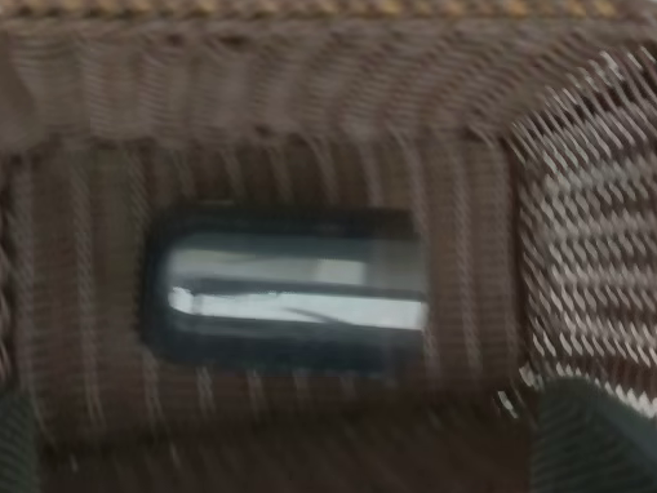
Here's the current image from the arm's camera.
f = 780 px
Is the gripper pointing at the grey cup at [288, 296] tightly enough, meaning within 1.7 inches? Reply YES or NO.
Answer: NO
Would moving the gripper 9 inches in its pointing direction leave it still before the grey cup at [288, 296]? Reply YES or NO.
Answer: NO
